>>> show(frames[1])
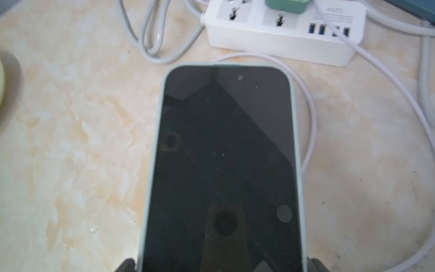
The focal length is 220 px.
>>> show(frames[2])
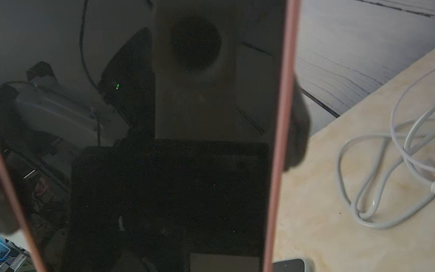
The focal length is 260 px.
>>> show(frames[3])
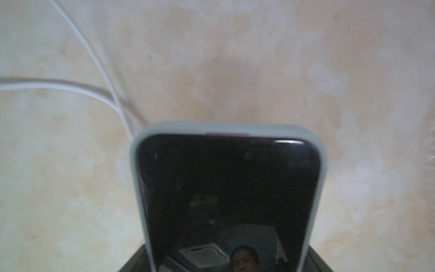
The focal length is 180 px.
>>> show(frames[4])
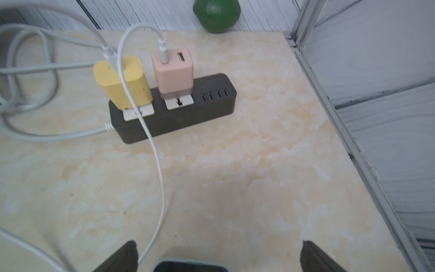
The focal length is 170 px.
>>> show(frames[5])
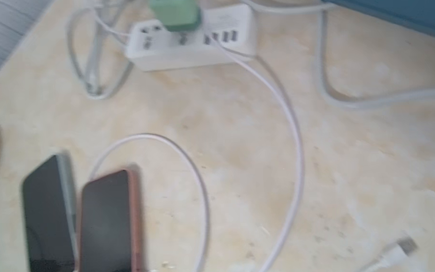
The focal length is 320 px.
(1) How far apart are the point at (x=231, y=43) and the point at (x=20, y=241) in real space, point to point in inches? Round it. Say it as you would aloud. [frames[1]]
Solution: twelve inches
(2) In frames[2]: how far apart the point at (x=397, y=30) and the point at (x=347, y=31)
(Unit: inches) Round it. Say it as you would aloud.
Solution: three inches
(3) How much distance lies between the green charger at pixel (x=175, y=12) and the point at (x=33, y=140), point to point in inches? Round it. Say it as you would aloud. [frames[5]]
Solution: eleven inches
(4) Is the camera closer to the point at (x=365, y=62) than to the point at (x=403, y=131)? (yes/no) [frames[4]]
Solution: no
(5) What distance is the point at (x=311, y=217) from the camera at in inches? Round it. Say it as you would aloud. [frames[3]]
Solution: three inches
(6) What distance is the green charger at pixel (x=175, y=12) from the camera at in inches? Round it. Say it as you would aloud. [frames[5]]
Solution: thirteen inches
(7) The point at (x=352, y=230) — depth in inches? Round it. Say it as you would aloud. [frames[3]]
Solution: five inches
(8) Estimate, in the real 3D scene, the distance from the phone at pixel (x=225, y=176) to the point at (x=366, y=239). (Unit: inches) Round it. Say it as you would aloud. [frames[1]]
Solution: six inches
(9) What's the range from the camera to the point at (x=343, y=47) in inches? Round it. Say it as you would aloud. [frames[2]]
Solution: twenty-one inches
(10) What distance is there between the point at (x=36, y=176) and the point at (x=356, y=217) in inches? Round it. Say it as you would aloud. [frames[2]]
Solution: fourteen inches
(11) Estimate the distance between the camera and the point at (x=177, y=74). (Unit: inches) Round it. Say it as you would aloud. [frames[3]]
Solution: five inches
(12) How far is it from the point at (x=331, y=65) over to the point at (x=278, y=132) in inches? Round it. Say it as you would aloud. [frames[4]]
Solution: seven inches
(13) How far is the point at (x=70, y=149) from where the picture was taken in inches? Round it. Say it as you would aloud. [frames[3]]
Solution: five inches
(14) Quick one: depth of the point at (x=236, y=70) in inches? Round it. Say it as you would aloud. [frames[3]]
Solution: five inches
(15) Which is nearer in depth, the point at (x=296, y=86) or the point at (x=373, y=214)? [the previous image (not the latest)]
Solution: the point at (x=373, y=214)
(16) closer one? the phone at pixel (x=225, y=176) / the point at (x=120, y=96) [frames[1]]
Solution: the phone at pixel (x=225, y=176)
